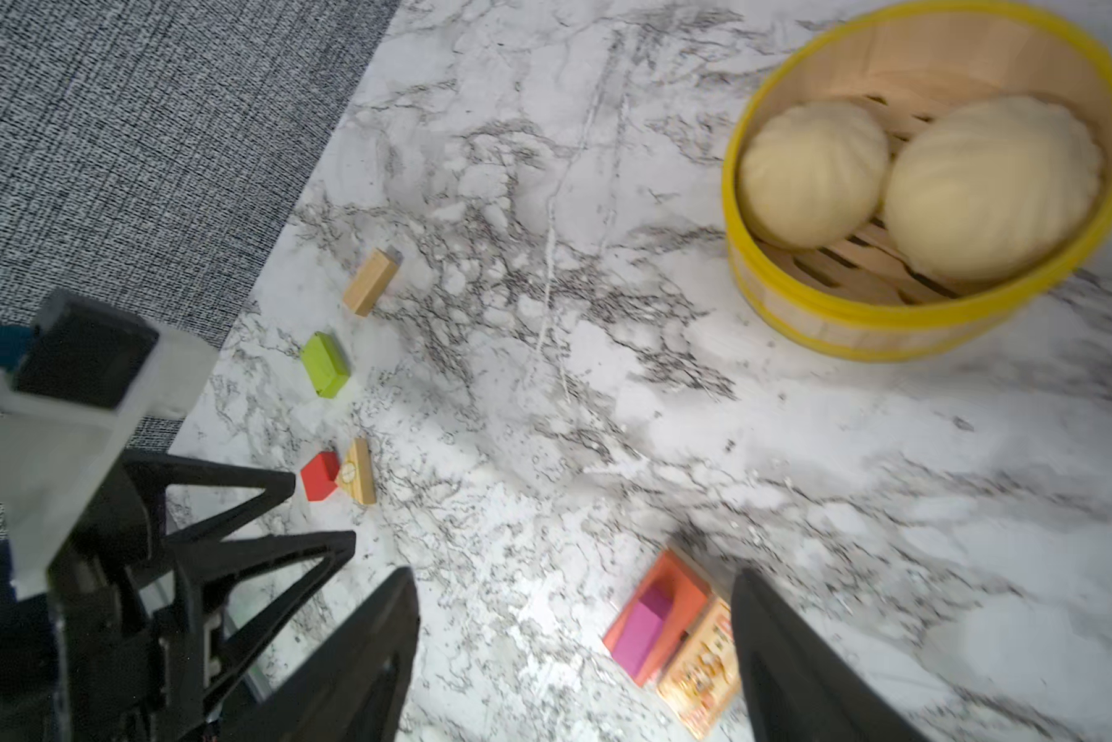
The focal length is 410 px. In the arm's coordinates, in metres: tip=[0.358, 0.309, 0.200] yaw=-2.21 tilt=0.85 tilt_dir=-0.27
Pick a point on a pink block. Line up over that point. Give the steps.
Pink block: at (641, 626)
Where the gripper would land: (686, 531)
Gap right in the image ≈ -0.019 m
Gap up in the image ≈ -0.039 m
Image right, in the arm's axes = (cos(yaw), sin(yaw)) = (cos(-2.21), sin(-2.21)) = (-0.597, -0.803)
Image up, in the arm's axes = (-sin(yaw), cos(yaw)) = (0.803, -0.597)
Move = gap right * image right + gap up * image up = -0.019 * (-0.597, -0.803) + (-0.039) * (0.803, -0.597) = (-0.020, 0.039) m
Goal = tip + move = (0.358, 0.309) + (-0.020, 0.039) = (0.338, 0.348) m
Distance to move = sqrt((-0.020)^2 + 0.039^2) = 0.044 m
Lined up before the move (within 0.02 m)? 0.044 >= 0.02, so no
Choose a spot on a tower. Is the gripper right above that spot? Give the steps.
Tower: at (680, 626)
Where the gripper would land: (686, 531)
Gap right in the image ≈ -0.003 m
Gap up in the image ≈ -0.042 m
Image right, in the arm's axes = (cos(yaw), sin(yaw)) = (cos(-2.21), sin(-2.21)) = (-0.597, -0.803)
Image up, in the arm's axes = (-sin(yaw), cos(yaw)) = (0.803, -0.597)
Move = gap right * image right + gap up * image up = -0.003 * (-0.597, -0.803) + (-0.042) * (0.803, -0.597) = (-0.032, 0.027) m
Goal = tip + move = (0.358, 0.309) + (-0.032, 0.027) = (0.326, 0.336) m
Distance to move = sqrt((-0.032)^2 + 0.027^2) = 0.042 m
Lined up (within 0.02 m)? 0.042 >= 0.02, so no
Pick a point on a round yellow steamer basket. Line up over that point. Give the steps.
Round yellow steamer basket: at (834, 334)
Where the gripper would land: (686, 531)
Gap right in the image ≈ 0.091 m
Gap up in the image ≈ 0.096 m
Image right, in the arm's axes = (cos(yaw), sin(yaw)) = (cos(-2.21), sin(-2.21)) = (-0.597, -0.803)
Image up, in the arm's axes = (-sin(yaw), cos(yaw)) = (0.803, -0.597)
Move = gap right * image right + gap up * image up = 0.091 * (-0.597, -0.803) + 0.096 * (0.803, -0.597) = (0.023, -0.130) m
Goal = tip + move = (0.358, 0.309) + (0.023, -0.130) = (0.381, 0.179) m
Distance to move = sqrt(0.023^2 + (-0.130)^2) = 0.132 m
Lined up before the move (within 0.02 m)? 0.132 >= 0.02, so no
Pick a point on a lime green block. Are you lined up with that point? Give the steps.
Lime green block: at (325, 365)
Where the gripper would land: (686, 531)
Gap right in the image ≈ -0.329 m
Gap up in the image ≈ 0.137 m
Image right, in the arm's axes = (cos(yaw), sin(yaw)) = (cos(-2.21), sin(-2.21)) = (-0.597, -0.803)
Image up, in the arm's axes = (-sin(yaw), cos(yaw)) = (0.803, -0.597)
Move = gap right * image right + gap up * image up = -0.329 * (-0.597, -0.803) + 0.137 * (0.803, -0.597) = (0.306, 0.182) m
Goal = tip + move = (0.358, 0.309) + (0.306, 0.182) = (0.664, 0.491) m
Distance to move = sqrt(0.306^2 + 0.182^2) = 0.356 m
Lined up (within 0.02 m)? 0.356 >= 0.02, so no
